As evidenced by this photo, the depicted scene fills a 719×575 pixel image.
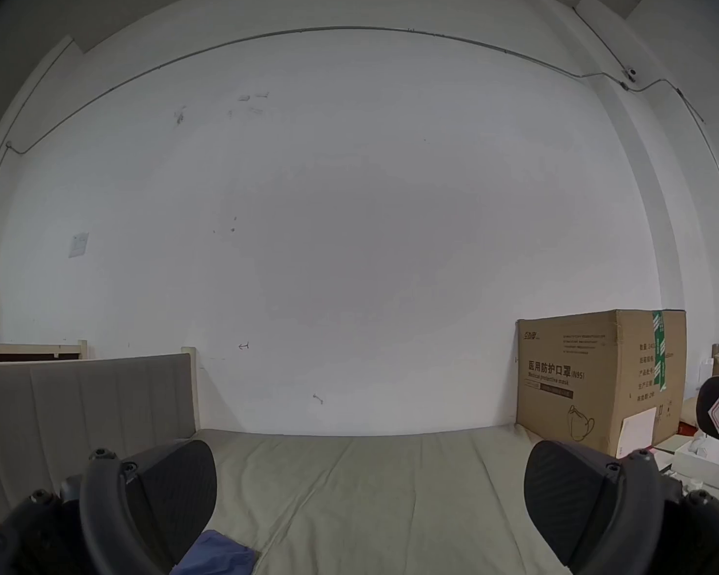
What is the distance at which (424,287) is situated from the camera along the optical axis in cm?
119.8

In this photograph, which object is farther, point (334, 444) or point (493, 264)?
point (493, 264)

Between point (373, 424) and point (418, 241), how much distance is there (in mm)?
833

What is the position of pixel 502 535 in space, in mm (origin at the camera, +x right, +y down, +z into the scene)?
(292, 500, 356)

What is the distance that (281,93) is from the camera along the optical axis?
1396mm

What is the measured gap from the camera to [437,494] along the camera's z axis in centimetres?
56.5

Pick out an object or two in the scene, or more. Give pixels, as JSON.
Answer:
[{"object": "blue cloth", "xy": [204, 572]}]

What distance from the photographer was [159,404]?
0.79 metres

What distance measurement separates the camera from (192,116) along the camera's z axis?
137.4 centimetres

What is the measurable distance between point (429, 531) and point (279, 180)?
146.2 cm

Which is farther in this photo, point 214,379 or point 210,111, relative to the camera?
point 210,111

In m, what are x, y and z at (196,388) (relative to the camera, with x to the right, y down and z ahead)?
(-0.769, 0.455, 1.097)

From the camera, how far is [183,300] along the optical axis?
1173 millimetres

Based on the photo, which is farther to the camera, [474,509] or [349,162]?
[349,162]

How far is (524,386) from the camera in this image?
1.06 meters

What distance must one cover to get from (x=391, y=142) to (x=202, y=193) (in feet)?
3.33

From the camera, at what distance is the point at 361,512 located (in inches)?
20.06

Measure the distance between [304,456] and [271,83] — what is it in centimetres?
202.6
